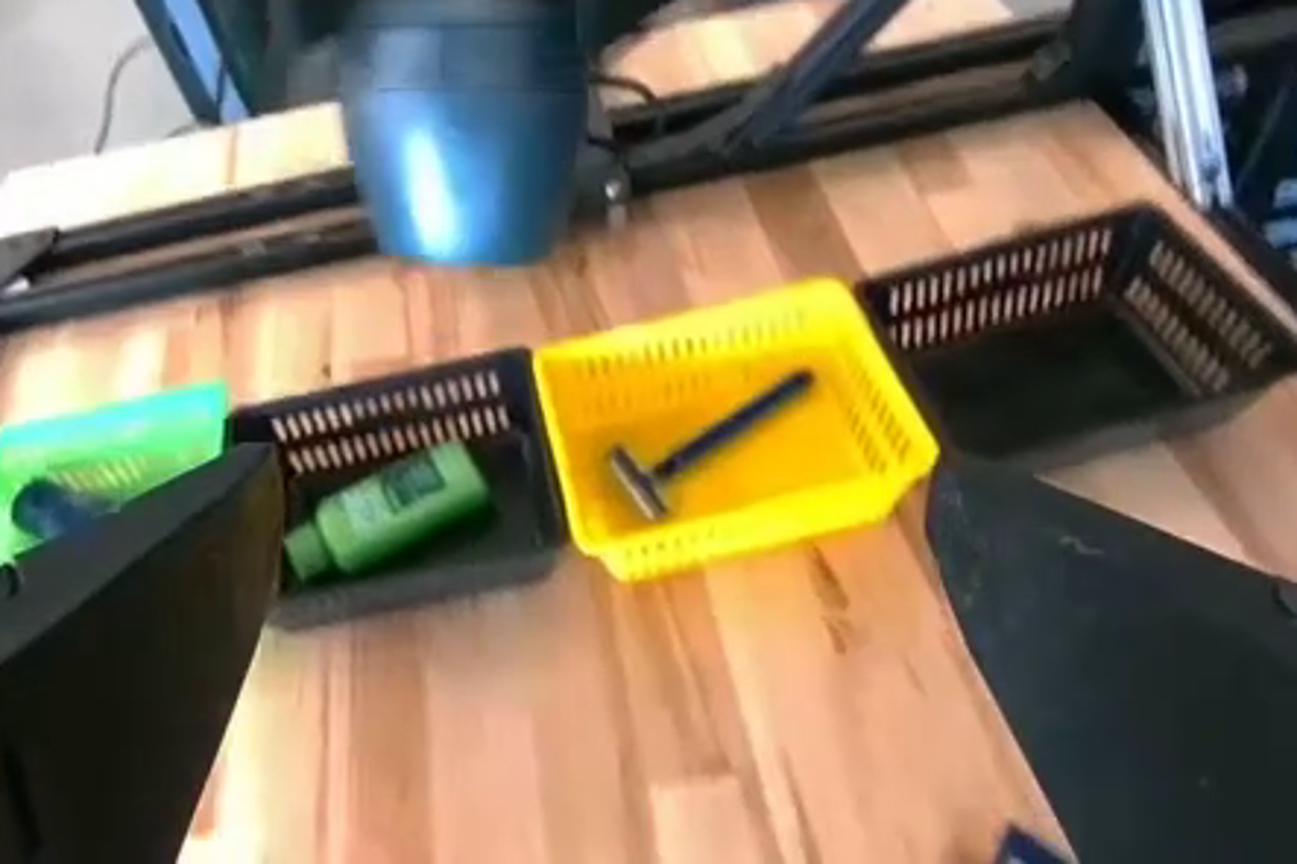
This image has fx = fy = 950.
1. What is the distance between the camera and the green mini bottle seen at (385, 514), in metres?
0.448 metres
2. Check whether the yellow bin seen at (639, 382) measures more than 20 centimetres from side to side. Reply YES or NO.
NO
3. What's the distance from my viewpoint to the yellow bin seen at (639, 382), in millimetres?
474 millimetres
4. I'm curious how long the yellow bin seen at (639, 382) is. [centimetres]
16.1 centimetres
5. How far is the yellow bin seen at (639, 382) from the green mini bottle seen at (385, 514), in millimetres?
140 millimetres
